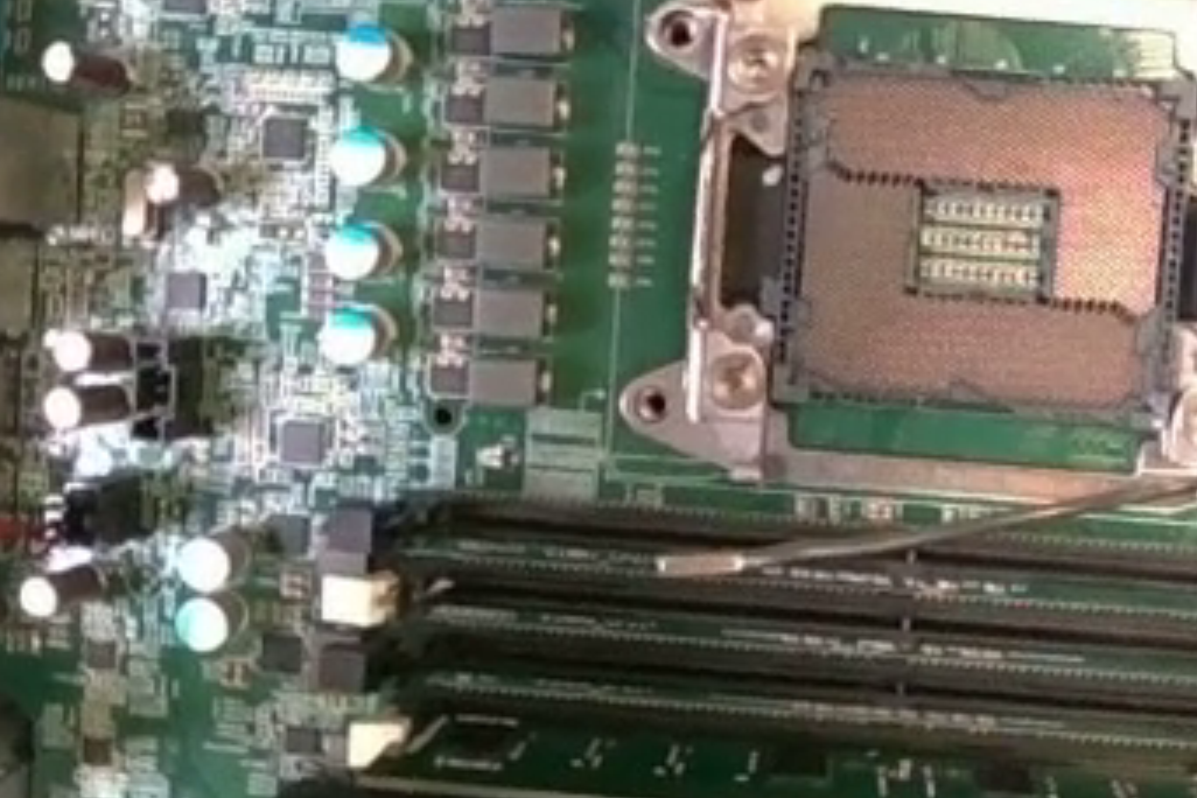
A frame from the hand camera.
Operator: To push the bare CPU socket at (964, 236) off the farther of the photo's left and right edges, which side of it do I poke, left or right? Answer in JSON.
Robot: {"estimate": "right"}
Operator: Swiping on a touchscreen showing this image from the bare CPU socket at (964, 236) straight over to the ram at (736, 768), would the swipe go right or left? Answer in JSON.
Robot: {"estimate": "left"}
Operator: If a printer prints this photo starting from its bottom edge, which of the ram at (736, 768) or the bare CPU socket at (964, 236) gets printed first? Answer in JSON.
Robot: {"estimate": "the ram"}
